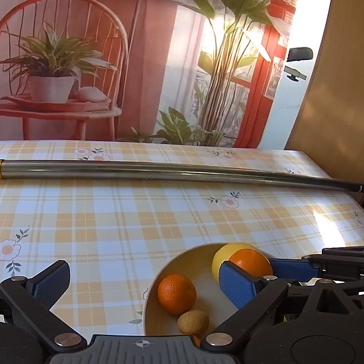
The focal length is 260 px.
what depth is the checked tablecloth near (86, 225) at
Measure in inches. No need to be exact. 11 in
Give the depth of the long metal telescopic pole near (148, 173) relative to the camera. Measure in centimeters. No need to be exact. 38 cm
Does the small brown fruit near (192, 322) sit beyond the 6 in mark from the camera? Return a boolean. true
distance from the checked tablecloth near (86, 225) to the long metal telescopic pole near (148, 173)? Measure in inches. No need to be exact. 5 in
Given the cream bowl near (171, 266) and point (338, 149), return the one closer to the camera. the cream bowl near (171, 266)
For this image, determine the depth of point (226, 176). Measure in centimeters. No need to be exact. 43 cm
